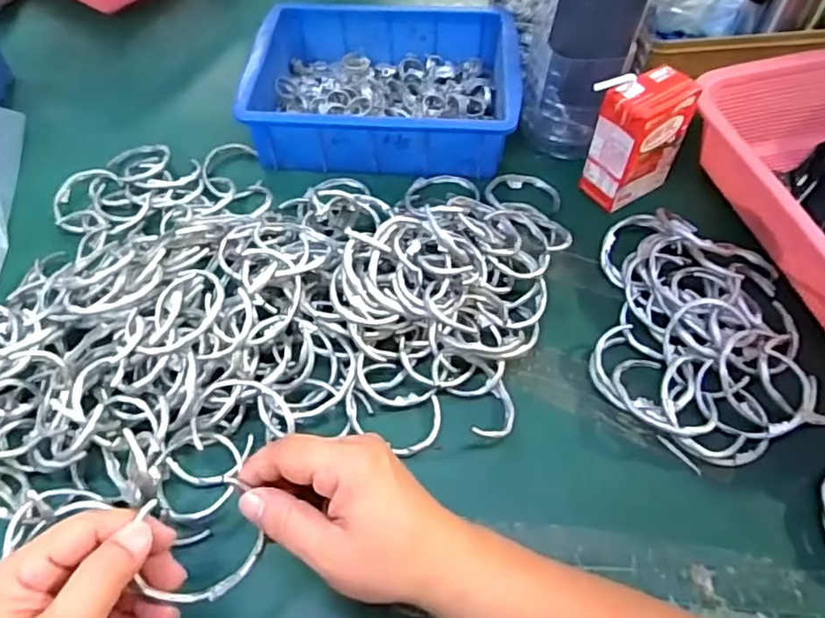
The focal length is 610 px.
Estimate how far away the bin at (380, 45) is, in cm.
58.7
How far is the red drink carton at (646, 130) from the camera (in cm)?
50.4
